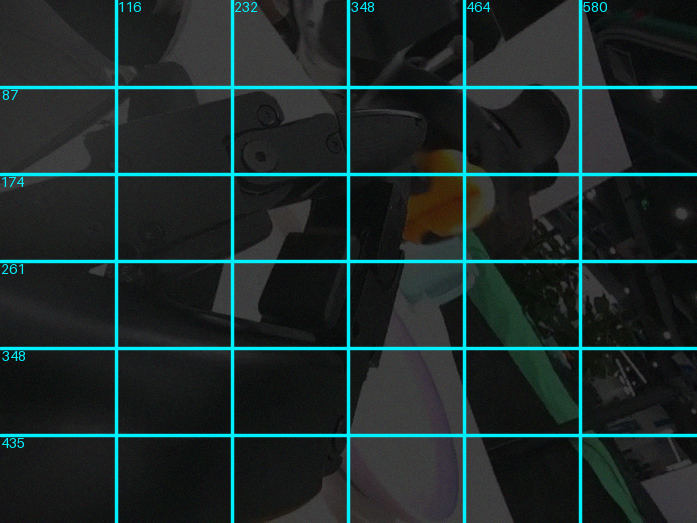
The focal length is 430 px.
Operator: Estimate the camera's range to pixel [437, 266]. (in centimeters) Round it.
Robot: 53 centimetres
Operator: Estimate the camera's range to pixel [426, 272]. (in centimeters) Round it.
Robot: 53 centimetres
